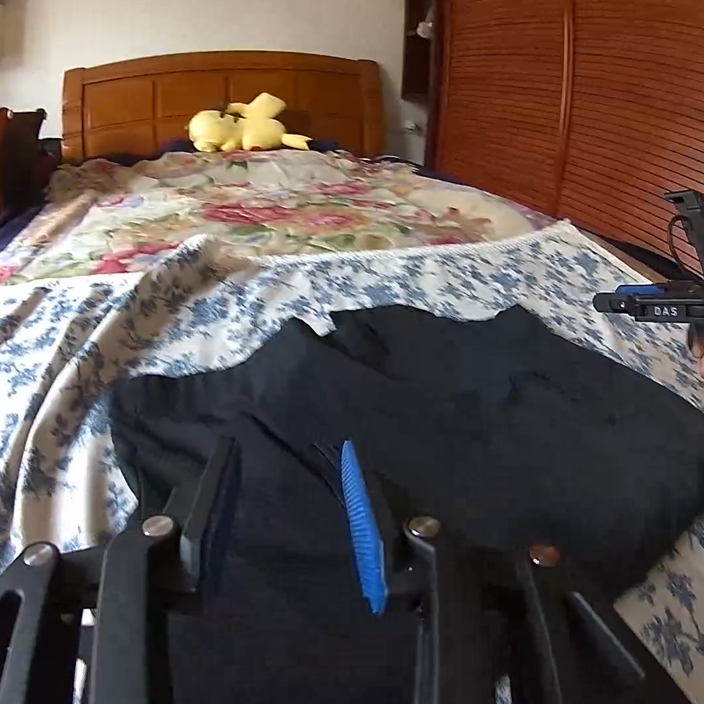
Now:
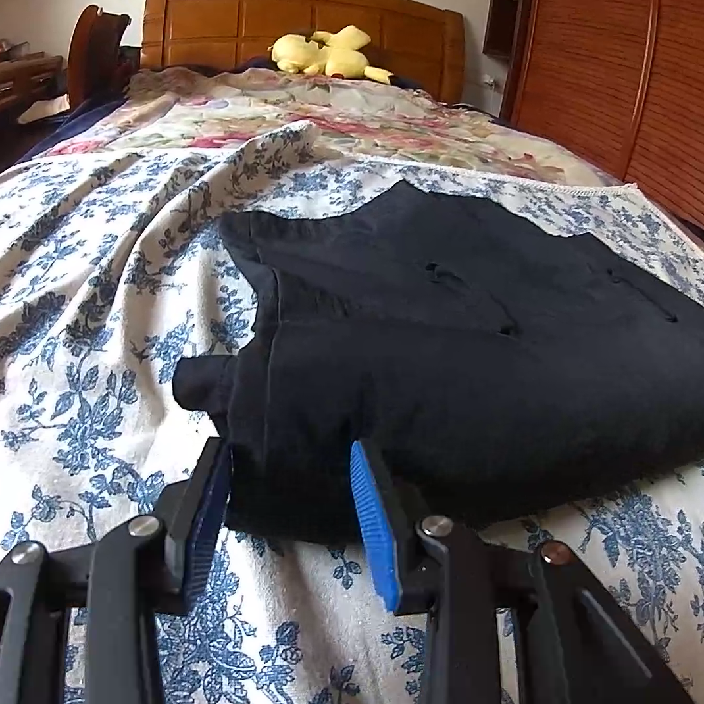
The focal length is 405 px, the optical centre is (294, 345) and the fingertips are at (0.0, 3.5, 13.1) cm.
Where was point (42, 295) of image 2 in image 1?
out of view
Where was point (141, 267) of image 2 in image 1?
[35, 467]
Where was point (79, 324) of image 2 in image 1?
out of view
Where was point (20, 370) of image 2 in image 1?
out of view
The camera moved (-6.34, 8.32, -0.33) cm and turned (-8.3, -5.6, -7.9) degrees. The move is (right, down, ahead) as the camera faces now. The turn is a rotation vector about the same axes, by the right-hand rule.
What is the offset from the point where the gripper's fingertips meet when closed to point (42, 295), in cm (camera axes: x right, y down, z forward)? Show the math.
In image 1: out of view, so can't triangulate
Depth ≈ 24.0 cm
Right of the camera ≈ -17.4 cm
Down from the camera ≈ -3.5 cm
Offset = (right, down, depth) − fingertips = (-17.4, -3.5, 24.0) − (0.0, 3.5, 13.1) = (-17.4, -7.0, 10.9) cm
Between the fingers? no
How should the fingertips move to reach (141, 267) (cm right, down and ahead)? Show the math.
In image 1: (35, 467)
Lens distortion: too large to triangulate
Depth ≈ 27.4 cm
Right of the camera ≈ -11.1 cm
Down from the camera ≈ -5.6 cm
Offset = (right, down, depth) − fingertips = (-11.1, -5.6, 27.4) − (0.0, 3.5, 13.1) = (-11.1, -9.1, 14.3) cm
Between the fingers? no
